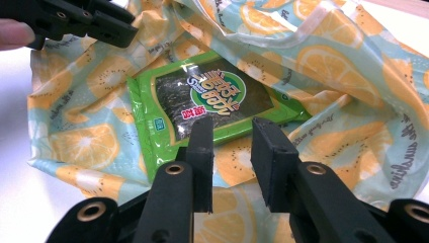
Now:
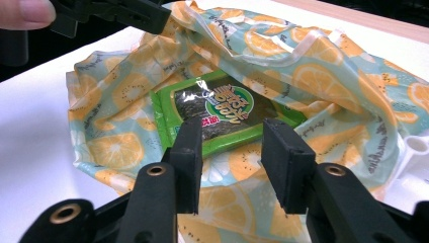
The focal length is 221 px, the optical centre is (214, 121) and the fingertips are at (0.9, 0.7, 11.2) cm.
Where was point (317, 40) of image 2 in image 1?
[329, 14]
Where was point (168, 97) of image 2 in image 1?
[148, 84]
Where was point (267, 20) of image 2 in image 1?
out of view
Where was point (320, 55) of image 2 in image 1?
[332, 34]
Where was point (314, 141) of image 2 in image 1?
[320, 140]
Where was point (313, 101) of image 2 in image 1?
[320, 91]
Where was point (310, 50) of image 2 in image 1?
[319, 27]
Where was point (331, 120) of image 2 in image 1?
[340, 114]
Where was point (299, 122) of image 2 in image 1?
[298, 114]
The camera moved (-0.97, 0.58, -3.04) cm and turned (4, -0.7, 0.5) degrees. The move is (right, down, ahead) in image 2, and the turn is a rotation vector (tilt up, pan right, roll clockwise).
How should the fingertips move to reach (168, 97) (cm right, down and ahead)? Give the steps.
Same point in image 1: (148, 84)
Lens distortion: small
Without the rotation = (148, 84) rotated by (-4, 0.7, -0.5) degrees = (151, 100)
Shift in x = 151 - 168 = -17 px
Pixels from centre = 151 - 214 = -63 px
Depth = (focal length * move right - pixels from centre * move ahead) / shift = (221 * (-0.97) - (-63) * (-3.04)) / (-17) = (-214.37 - 191.52) / (-17) = -405.89 / (-17) = 23.9 cm
Right of the camera = (x - centre x) * depth / focal length = (168 - 214) * 23.9 / 221 = -5.0 cm
Down from the camera = (y - centre y) * depth / focal length = (97 - 121) * 23.9 / 221 = -2.6 cm
Offset = (right, down, depth) - fingertips = (-5.0, -2.6, 23.9) - (0.9, 0.7, 11.2) = (-5.9, -3.3, 12.7) cm
Would closing now pinch that exact spot? no
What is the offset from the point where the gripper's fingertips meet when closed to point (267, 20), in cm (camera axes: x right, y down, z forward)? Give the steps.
Same point in image 1: out of view, so can't triangulate
Depth ~ 31.5 cm
Right of the camera ~ 7.7 cm
Down from the camera ~ -14.5 cm
Offset = (right, down, depth) - fingertips = (7.7, -14.5, 31.5) - (0.9, 0.7, 11.2) = (6.8, -15.2, 20.3) cm
Would closing now pinch that exact spot? no
